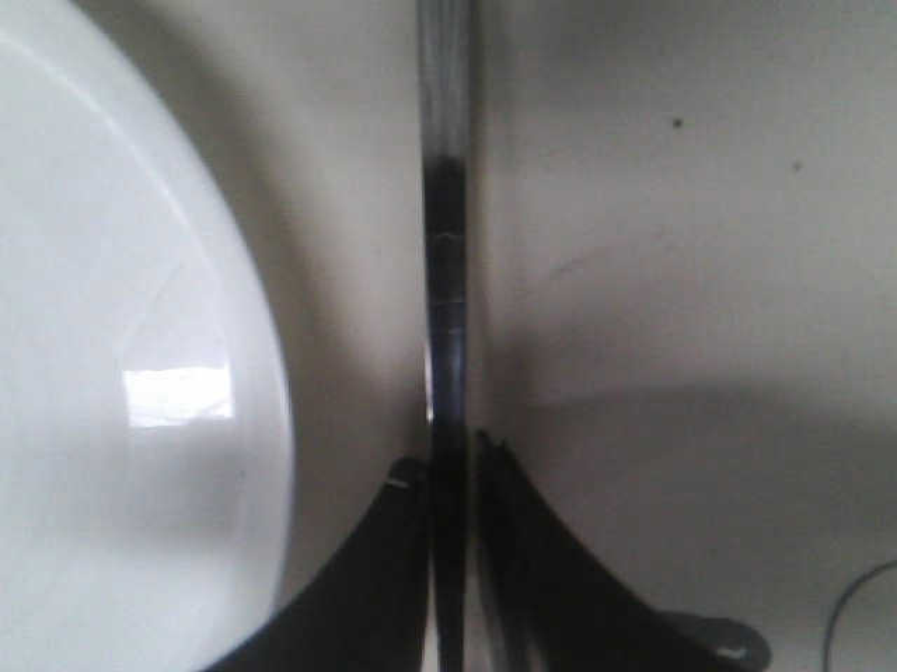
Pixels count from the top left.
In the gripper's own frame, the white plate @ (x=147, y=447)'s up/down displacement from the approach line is 6 mm up.
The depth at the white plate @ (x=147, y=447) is 125 mm.
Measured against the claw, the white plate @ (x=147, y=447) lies left.
